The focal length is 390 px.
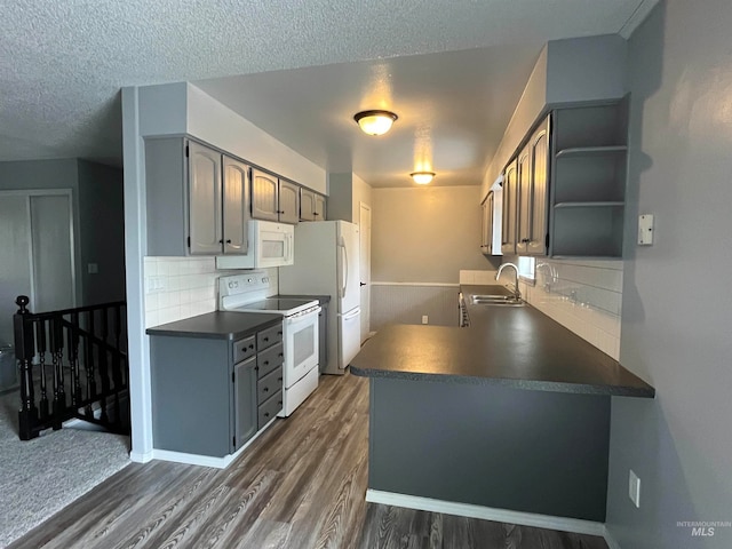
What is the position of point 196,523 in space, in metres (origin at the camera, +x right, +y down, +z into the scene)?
(-0.87, 1.28, 1.99)

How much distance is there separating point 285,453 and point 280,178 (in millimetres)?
2404

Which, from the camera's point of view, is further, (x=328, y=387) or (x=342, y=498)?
(x=328, y=387)

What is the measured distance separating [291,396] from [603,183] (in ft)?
8.94

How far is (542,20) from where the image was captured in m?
1.70

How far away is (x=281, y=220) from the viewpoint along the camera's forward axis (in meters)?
3.79

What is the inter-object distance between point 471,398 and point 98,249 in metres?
4.63

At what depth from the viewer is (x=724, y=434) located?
1.10 metres

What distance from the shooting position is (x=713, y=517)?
114 centimetres

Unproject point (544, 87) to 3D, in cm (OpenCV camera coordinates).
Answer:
(87, -91, 189)

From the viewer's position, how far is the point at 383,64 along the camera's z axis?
2.12 m

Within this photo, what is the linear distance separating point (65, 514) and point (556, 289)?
3.29 metres

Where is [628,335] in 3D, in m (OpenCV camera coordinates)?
(1.15, 0.27, 1.70)

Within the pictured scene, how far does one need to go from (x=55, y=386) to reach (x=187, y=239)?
1.76 metres

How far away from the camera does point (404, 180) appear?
549 centimetres

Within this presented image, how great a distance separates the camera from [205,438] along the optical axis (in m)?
2.51

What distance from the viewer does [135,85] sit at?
2.41m

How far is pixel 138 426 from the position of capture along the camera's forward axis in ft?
8.36

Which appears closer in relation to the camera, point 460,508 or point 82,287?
point 460,508

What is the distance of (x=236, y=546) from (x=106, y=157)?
4.24 meters

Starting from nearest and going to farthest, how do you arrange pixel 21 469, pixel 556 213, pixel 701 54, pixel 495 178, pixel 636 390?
pixel 701 54 < pixel 636 390 < pixel 556 213 < pixel 21 469 < pixel 495 178

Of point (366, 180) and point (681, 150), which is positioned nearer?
point (681, 150)

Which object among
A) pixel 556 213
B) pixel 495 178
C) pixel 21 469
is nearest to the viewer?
pixel 556 213
